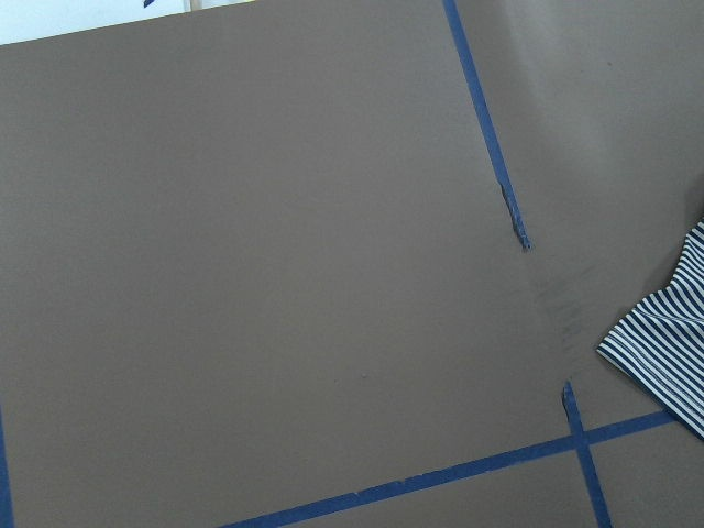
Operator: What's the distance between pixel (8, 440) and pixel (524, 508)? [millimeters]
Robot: Roughly 368mm.
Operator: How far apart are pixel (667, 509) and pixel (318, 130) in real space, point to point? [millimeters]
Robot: Roughly 387mm.
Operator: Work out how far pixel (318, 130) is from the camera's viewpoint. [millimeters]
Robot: Roughly 412mm.
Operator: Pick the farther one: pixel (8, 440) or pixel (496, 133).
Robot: Pixel (496, 133).
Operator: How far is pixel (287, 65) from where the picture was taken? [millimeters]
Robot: Roughly 422mm.
